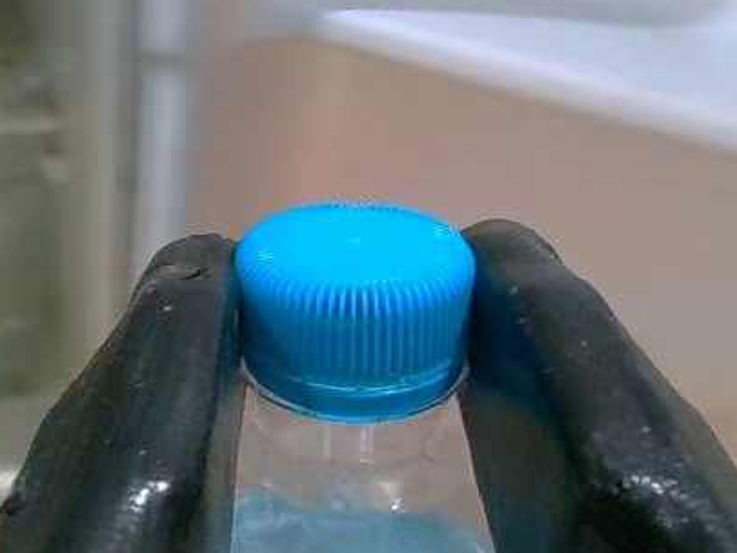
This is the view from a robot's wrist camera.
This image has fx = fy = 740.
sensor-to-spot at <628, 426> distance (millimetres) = 64
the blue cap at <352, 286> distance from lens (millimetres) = 79
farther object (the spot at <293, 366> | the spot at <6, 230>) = spot at <6, 230>
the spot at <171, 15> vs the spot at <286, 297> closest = spot at <286, 297>
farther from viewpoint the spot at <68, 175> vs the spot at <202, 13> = spot at <68, 175>
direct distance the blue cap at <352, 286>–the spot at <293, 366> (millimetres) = 12
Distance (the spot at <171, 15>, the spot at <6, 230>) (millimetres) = 237
